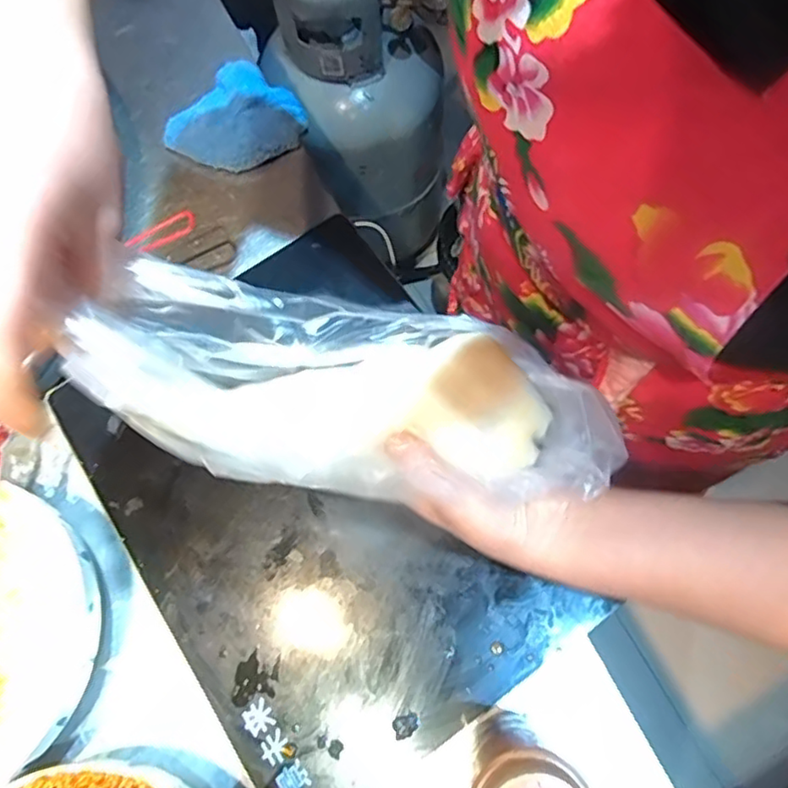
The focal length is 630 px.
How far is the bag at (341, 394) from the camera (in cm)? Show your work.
Opposite edges: (61, 347), (625, 458)
Actual size ~ 28.2 cm
Size in pixels = sqrt((625 - 61)**2 + (458 - 347)**2) = 575 px
Depth = focal length * actual size / size in pixels = 630 * 28.2 / 575 = 30.9 cm
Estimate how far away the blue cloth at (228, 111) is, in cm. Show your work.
Opposite edges: (257, 65), (171, 151)
Actual size ~ 11.9 cm
Size in pixels = sqrt((257 - 171)**2 + (151 - 65)**2) = 122 px
Depth = focal length * actual size / size in pixels = 630 * 11.9 / 122 = 61.5 cm
